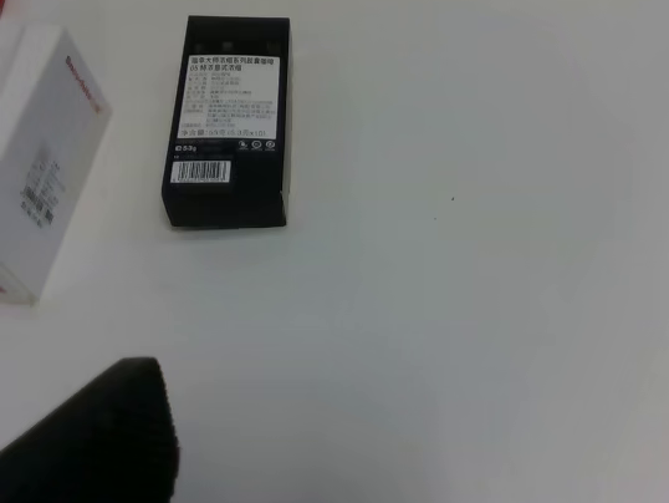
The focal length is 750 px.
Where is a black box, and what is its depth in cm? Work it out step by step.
Location: (230, 122)
Edge pixels: (173, 121), (287, 125)
Size in pixels = √((287 - 173)² + (125 - 121)²) = 114 px
Physical size ≈ 6.8 cm
Distance from the camera = focal length × physical size / size in pixels = 750 × 6.8 / 114 = 44.7 cm
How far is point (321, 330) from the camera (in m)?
0.413
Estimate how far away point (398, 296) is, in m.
0.424
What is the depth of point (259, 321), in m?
0.419
